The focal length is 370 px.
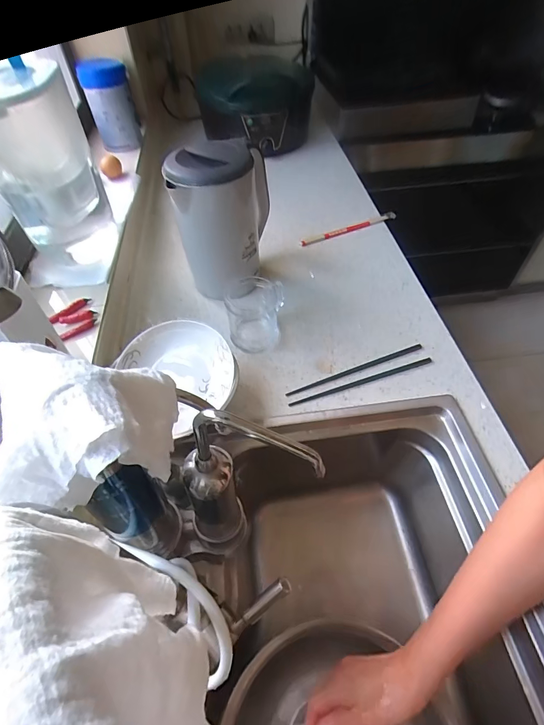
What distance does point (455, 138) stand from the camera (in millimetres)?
1345

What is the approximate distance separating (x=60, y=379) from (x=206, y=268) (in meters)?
0.50

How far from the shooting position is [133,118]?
3.061ft

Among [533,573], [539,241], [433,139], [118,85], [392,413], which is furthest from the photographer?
[539,241]

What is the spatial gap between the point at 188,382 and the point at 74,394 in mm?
342

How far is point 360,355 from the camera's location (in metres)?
0.61

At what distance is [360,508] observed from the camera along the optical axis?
0.65 m

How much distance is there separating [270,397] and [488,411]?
1.032 feet

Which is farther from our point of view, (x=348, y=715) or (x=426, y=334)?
(x=426, y=334)

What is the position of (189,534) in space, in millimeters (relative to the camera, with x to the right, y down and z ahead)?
(-92, 191, 416)

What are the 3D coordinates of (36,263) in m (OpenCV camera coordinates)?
(-0.398, -0.167, 0.634)

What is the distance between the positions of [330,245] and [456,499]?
541mm

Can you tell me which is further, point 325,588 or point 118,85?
point 118,85

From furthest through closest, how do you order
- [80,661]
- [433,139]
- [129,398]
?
[433,139] > [129,398] > [80,661]

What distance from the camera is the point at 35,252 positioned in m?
0.64

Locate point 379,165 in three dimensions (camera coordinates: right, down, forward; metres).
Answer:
(0.403, -0.738, 1.400)

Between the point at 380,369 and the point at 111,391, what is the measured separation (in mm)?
461

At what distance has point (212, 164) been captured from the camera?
0.56m

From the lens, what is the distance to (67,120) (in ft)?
1.71

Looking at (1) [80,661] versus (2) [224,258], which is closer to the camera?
(1) [80,661]

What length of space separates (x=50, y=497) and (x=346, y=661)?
369 millimetres

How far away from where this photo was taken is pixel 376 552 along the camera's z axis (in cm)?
63.0

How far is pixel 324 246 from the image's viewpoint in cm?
80.4
